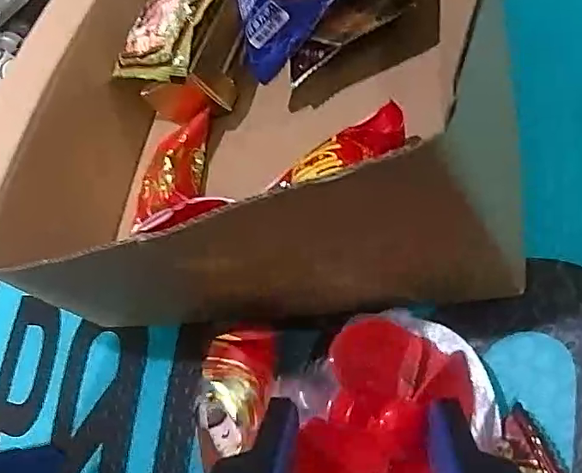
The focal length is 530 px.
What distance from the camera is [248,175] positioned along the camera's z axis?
0.845ft

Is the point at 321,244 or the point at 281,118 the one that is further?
the point at 281,118

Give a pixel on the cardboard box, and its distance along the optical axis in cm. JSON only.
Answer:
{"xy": [280, 273], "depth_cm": 16.3}

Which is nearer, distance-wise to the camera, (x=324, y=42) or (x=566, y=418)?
(x=566, y=418)

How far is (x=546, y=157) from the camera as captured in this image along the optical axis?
177 millimetres

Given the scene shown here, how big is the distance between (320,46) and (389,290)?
0.129m

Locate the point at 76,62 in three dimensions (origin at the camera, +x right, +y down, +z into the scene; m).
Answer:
(-0.134, -0.107, 0.294)

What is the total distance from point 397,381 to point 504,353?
0.050 metres

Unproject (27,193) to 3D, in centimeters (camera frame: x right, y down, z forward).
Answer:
(-14.3, -2.5, 26.0)

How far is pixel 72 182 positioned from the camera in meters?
0.285

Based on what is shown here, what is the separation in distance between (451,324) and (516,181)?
0.054 m

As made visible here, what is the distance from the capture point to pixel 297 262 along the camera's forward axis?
154mm

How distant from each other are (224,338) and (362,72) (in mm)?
139

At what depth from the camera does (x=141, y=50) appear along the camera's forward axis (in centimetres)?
27.2

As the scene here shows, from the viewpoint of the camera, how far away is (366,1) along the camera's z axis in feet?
0.748

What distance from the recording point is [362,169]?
0.356 ft

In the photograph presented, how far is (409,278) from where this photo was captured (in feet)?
0.516

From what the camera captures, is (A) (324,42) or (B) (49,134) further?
(B) (49,134)
